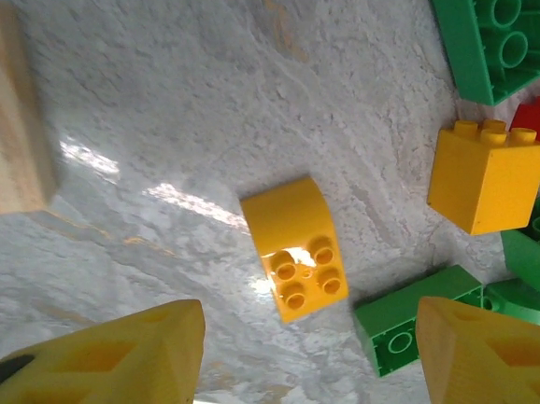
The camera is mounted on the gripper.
If the image is split into two equal columns numbered 0 and 1 from the right, which holds the tan wooden block at (19, 124), column 0 or column 1?
=> column 1
Is the yellow curved brick at (297, 247) the wrong answer to 'which is more to the right in this image, the yellow curved brick at (297, 247) or the tan wooden block at (19, 124)?'
=> no
Measuring in pixels up from the bottom edge of the photo, is the tan wooden block at (19, 124) at a lesser height than the yellow curved brick at (297, 247)?
=> no
